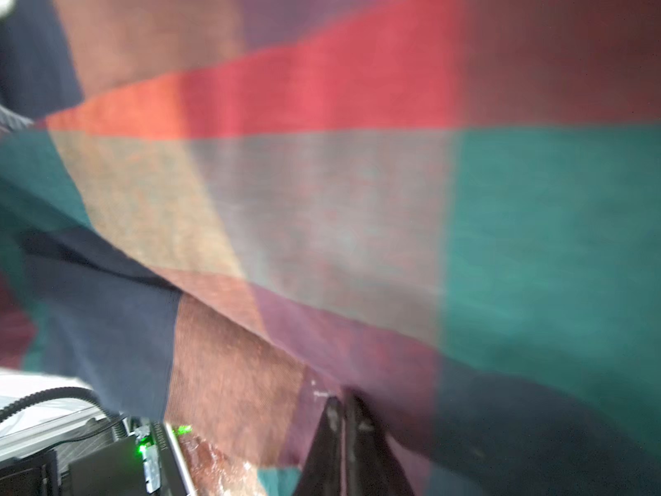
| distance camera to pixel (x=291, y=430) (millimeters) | 105 |
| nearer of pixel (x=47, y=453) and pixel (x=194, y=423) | pixel (x=194, y=423) |
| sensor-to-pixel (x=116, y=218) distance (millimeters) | 96 |
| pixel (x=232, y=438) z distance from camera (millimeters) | 119 |
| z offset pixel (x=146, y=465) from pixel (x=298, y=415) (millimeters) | 159 |
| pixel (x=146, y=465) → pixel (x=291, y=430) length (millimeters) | 253 |
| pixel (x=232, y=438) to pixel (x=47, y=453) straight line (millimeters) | 247 |
